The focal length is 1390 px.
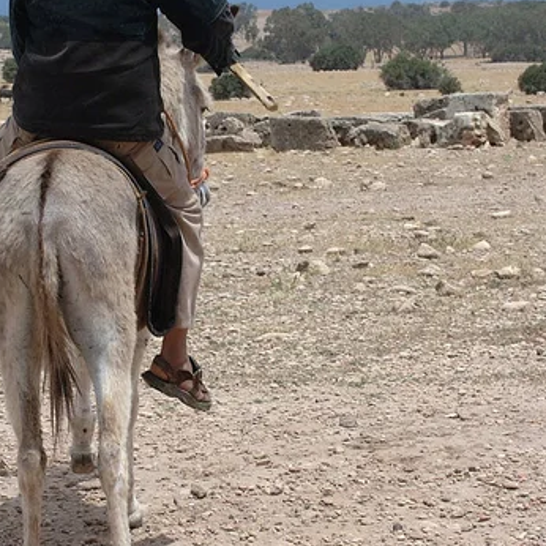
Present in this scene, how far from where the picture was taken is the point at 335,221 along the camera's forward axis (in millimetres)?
12638

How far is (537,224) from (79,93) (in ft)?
25.8

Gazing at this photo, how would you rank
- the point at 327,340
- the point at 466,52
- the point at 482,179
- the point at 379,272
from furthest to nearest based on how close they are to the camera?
1. the point at 466,52
2. the point at 482,179
3. the point at 379,272
4. the point at 327,340

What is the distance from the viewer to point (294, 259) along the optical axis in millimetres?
10770

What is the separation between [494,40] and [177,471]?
63.3 meters

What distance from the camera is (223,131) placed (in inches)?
755

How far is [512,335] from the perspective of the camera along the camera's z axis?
27.0 feet

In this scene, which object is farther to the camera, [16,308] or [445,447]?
[445,447]

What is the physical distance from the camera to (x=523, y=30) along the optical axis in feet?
235

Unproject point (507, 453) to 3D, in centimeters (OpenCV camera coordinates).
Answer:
(102, 78, 609)

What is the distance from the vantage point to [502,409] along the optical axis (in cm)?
674

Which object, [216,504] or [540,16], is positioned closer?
[216,504]

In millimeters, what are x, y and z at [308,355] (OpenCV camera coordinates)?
(202, 471, 7933)

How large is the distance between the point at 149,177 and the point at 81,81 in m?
0.44

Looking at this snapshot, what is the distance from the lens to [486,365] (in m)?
7.56

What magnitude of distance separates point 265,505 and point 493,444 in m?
1.20

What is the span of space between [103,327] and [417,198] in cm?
974

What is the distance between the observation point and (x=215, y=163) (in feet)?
55.8

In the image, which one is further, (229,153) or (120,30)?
(229,153)

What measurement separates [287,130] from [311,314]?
9.43m

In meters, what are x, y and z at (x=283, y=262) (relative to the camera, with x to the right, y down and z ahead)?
(0.08, -0.08, 10.64)

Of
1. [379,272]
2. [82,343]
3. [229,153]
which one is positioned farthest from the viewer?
[229,153]

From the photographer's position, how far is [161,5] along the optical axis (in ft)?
15.9
